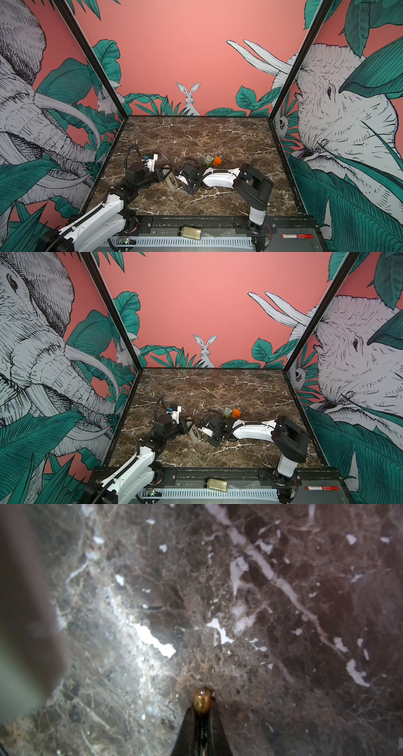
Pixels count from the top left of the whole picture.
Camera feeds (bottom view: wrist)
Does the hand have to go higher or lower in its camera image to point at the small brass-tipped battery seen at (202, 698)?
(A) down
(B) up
B
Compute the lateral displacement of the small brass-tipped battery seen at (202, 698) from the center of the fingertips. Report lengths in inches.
right 0.1 inches
